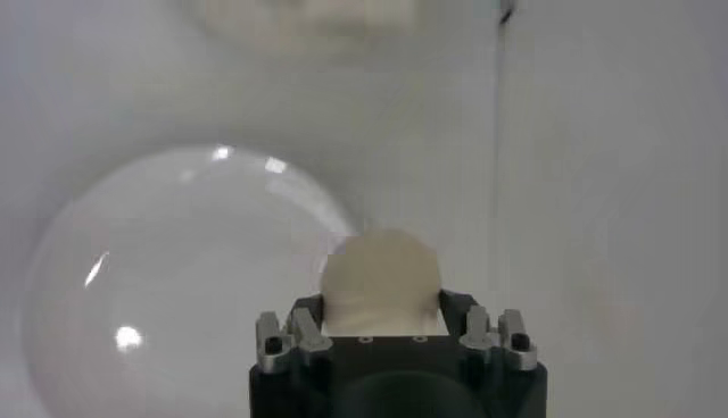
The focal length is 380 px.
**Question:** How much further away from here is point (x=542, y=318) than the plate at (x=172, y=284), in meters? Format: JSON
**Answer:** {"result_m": 0.07}

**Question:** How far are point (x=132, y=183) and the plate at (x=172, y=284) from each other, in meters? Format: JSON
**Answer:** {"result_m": 0.10}

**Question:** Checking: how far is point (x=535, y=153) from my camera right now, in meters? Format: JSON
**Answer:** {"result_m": 0.46}

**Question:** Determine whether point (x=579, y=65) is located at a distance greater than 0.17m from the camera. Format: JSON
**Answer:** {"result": true}

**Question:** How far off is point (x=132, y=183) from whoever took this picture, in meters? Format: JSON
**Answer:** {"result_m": 0.35}

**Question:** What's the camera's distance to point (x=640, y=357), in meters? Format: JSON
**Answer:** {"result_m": 0.33}

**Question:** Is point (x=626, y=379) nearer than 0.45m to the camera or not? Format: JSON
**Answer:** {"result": true}

